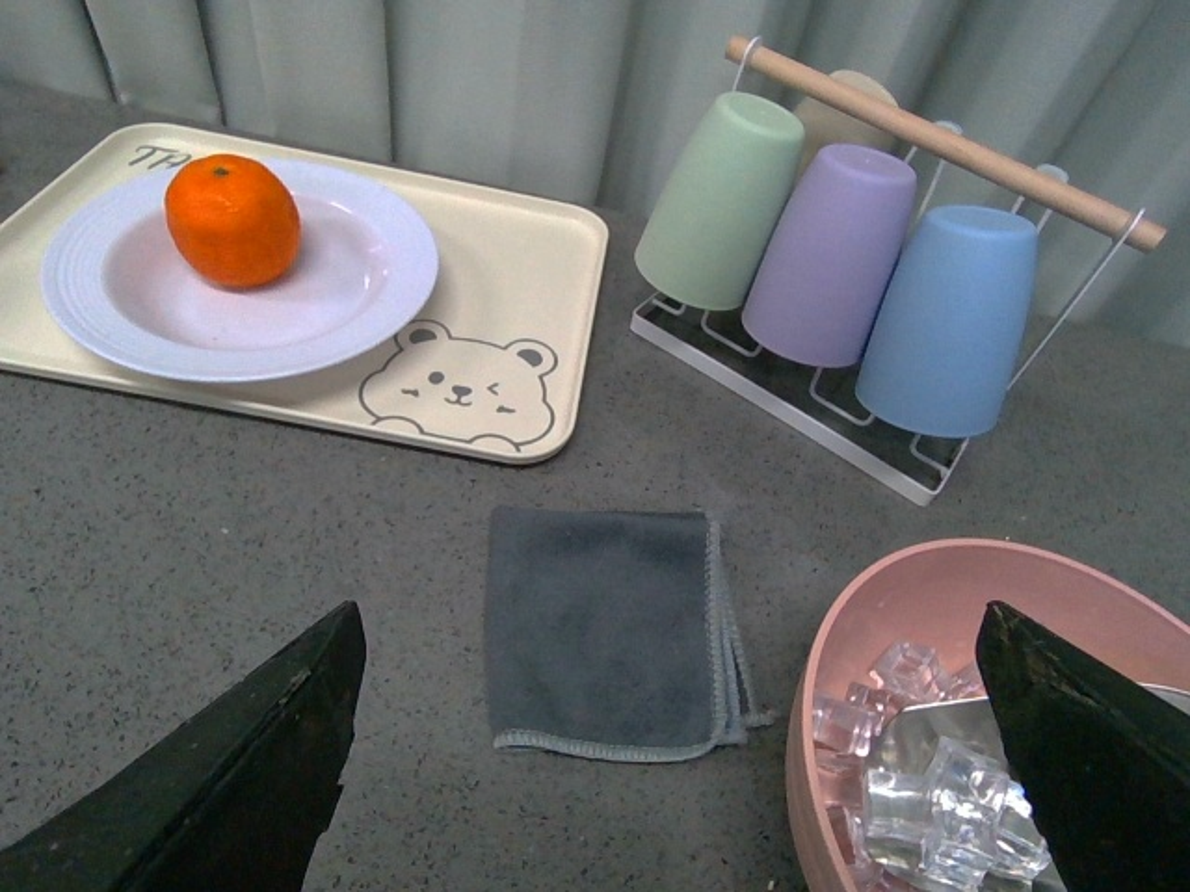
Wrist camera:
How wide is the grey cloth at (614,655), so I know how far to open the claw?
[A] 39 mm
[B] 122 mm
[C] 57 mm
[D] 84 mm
[B]
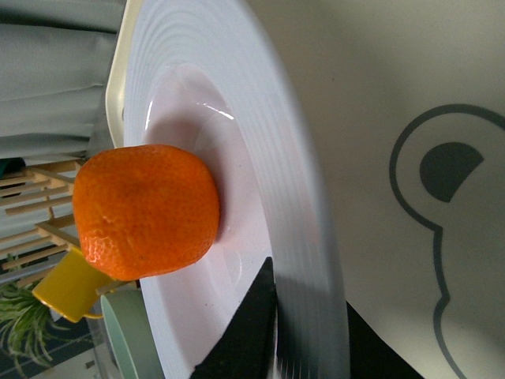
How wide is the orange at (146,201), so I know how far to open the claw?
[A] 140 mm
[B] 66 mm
[B]
